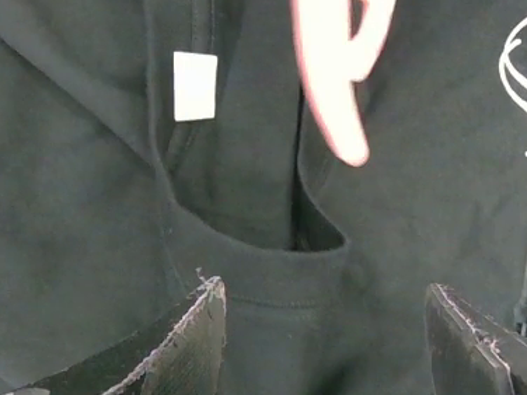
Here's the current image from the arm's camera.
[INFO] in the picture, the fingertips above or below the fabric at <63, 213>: below
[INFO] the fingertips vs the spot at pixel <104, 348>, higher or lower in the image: higher
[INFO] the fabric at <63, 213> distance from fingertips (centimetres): 13.8
